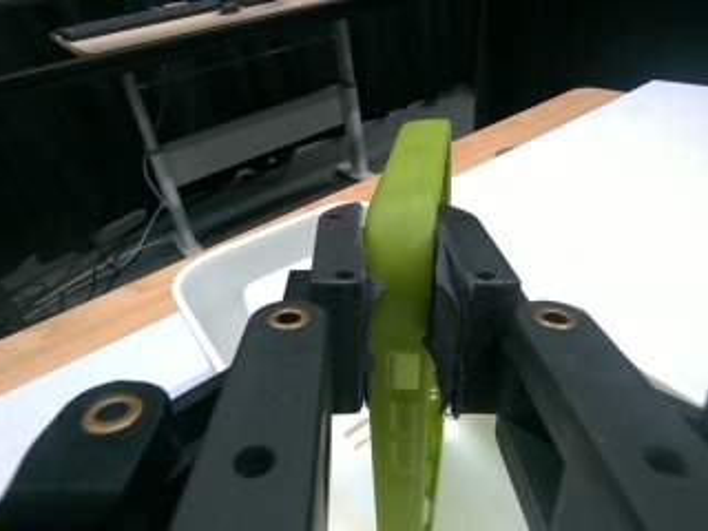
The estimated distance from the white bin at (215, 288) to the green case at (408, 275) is 0.13 m.
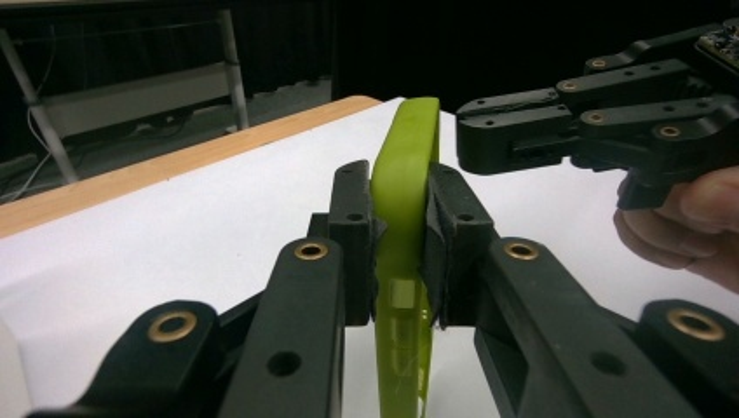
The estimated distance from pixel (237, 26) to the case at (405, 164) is 2.34 m.
